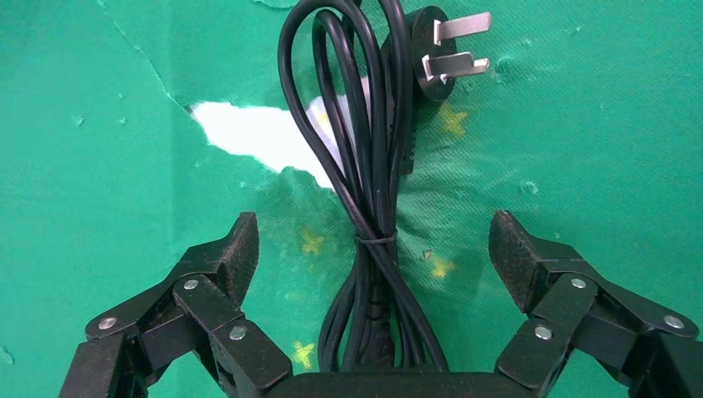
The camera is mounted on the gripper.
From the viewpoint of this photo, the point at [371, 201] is 14.8 cm away.
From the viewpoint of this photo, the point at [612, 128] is 15.1 cm away.
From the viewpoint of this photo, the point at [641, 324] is 9.2 cm away.
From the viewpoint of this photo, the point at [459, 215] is 16.8 cm away.
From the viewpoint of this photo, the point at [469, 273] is 17.1 cm away.
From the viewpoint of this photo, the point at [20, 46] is 21.5 cm away.
